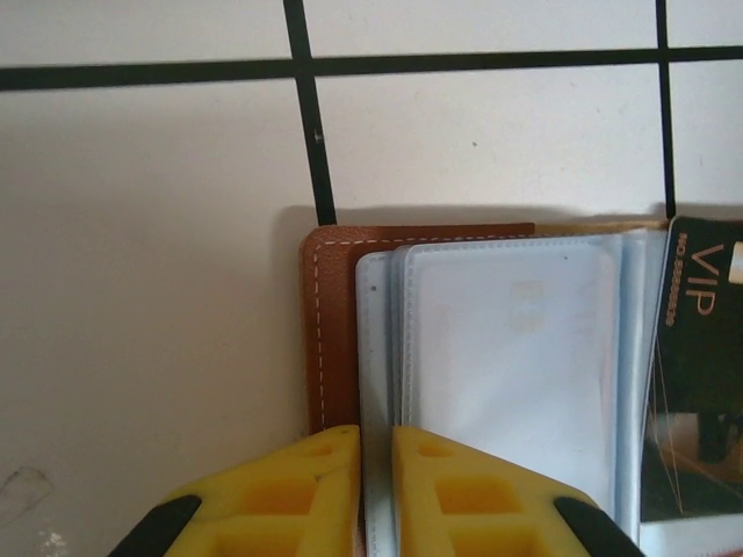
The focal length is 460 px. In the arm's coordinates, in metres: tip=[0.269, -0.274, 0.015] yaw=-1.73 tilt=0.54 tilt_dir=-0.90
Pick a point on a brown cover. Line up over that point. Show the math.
Brown cover: pixel (332, 325)
Going straight down, the gripper lands at: (375, 447)
Gap right in the image ≈ -0.008 m
Gap up in the image ≈ 0.025 m
Image right, in the arm's axes = (cos(yaw), sin(yaw)) = (cos(-1.73), sin(-1.73)) = (-0.159, -0.987)
Image up, in the arm's axes = (-sin(yaw), cos(yaw)) = (0.987, -0.159)
Move = gap right × image right + gap up × image up = -0.008 × (-0.159, -0.987) + 0.025 × (0.987, -0.159) = (0.026, 0.004) m
Goal = tip + move = (0.269, -0.274) + (0.026, 0.004) = (0.295, -0.270) m
Distance to move = √(0.026² + 0.004²) = 0.026 m
Lined up before moving (within 0.02 m)? 0.026 ≥ 0.02, so no
